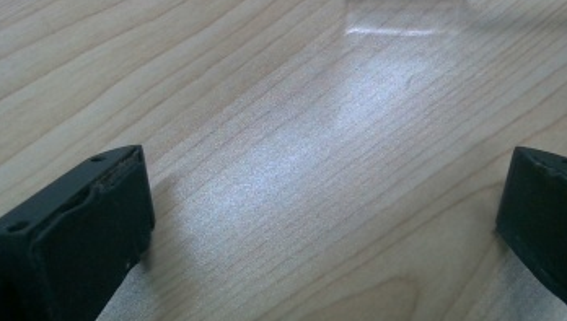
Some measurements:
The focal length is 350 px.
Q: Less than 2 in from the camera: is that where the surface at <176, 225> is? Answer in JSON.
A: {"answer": false}
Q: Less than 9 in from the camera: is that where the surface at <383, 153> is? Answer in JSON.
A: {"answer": true}
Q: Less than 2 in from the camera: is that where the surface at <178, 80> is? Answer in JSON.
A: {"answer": false}
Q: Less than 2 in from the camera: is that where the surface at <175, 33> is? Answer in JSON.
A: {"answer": false}
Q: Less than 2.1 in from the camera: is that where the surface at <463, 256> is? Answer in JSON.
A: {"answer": false}
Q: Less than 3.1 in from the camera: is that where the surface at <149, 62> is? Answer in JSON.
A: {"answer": false}
